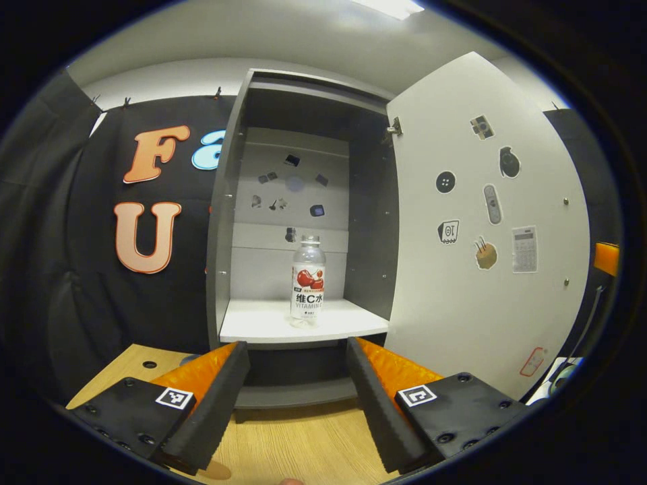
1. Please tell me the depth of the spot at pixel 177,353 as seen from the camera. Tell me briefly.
About 62.2 centimeters.
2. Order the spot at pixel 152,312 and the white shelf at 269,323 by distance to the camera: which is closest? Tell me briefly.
Closer: the white shelf at 269,323
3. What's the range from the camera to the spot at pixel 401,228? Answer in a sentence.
It's 45.0 centimeters away.
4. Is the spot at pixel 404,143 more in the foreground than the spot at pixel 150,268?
Yes.
